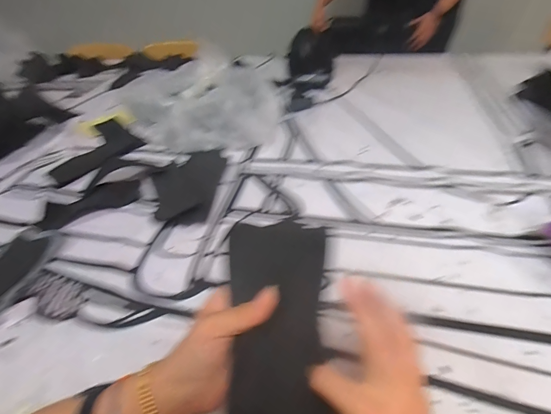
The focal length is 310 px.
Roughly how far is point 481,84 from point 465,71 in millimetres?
96

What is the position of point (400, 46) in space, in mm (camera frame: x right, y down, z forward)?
(562, -726, 1398)

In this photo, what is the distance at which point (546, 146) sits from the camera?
0.587m

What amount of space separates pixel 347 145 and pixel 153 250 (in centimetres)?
42.4

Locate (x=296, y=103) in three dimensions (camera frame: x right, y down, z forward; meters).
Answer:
(0.053, -0.261, 0.784)

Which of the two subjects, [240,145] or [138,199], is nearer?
[138,199]

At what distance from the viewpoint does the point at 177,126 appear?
658 mm

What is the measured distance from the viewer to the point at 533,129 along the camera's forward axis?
0.633m

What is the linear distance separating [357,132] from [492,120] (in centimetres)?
29.9

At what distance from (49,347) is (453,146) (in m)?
0.743

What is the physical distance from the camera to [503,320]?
35.7 centimetres

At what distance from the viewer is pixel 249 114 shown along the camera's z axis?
0.661 meters

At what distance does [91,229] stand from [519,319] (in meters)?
0.637

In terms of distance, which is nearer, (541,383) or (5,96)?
(541,383)

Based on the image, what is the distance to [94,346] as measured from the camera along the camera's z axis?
37.4cm

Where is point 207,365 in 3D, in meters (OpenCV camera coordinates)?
(-0.054, 0.125, 0.246)

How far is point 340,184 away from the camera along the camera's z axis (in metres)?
0.567

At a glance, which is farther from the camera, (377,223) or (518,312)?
(377,223)

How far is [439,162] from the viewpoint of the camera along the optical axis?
59.6cm

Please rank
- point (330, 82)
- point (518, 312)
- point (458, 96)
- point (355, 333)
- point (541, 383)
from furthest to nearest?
point (330, 82) > point (458, 96) > point (518, 312) > point (541, 383) > point (355, 333)

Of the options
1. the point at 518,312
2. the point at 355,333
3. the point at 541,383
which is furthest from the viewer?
the point at 518,312

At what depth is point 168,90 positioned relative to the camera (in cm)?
79.4

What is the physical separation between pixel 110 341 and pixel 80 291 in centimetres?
10.7
